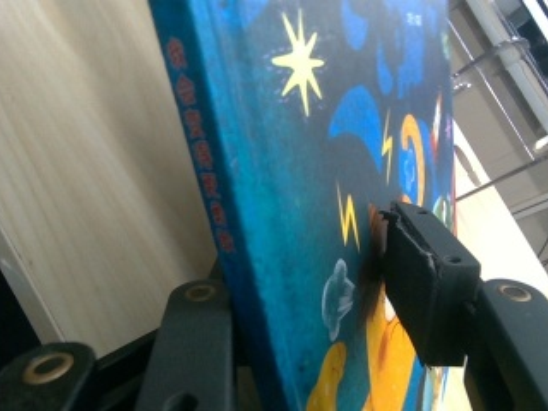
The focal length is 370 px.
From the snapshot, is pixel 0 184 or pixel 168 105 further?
pixel 168 105

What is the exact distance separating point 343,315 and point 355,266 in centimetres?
1.2

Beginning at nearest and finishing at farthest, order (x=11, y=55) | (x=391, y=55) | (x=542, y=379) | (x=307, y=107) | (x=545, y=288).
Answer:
(x=542, y=379)
(x=307, y=107)
(x=391, y=55)
(x=11, y=55)
(x=545, y=288)

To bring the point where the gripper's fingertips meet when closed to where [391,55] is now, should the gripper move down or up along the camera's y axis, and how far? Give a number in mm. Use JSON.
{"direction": "up", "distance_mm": 56}

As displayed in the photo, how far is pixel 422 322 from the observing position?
76 mm

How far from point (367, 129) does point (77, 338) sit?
4.12 inches

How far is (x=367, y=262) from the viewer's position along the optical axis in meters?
0.09

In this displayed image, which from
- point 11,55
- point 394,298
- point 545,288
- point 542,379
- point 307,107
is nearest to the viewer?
point 542,379

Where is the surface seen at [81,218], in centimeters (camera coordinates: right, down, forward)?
(-6.6, 0.4, 13.3)

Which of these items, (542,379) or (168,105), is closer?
(542,379)

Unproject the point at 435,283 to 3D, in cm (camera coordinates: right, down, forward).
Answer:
(3.2, 1.5, 7.1)

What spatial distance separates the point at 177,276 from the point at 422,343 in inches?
3.87

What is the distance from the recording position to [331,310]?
7.5 cm

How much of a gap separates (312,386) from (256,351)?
0.046 ft

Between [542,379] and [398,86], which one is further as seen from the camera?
[398,86]

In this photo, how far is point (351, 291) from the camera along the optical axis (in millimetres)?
83

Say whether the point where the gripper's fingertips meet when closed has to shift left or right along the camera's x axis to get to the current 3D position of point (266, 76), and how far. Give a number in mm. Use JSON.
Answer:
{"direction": "left", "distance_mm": 18}

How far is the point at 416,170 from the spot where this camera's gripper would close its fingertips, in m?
0.07

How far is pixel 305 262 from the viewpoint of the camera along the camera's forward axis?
0.224ft

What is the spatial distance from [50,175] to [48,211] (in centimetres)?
1.4

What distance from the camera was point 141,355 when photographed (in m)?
0.07

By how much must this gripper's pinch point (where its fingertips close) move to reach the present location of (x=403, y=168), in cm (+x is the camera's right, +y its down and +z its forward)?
(3.0, -2.0, 2.0)

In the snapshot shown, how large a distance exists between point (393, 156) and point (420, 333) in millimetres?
60

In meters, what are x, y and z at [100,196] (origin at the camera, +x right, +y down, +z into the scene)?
(-0.063, -0.003, 0.141)

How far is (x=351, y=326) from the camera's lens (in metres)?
0.08

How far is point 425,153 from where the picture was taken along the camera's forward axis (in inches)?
6.74

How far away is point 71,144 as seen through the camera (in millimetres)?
142
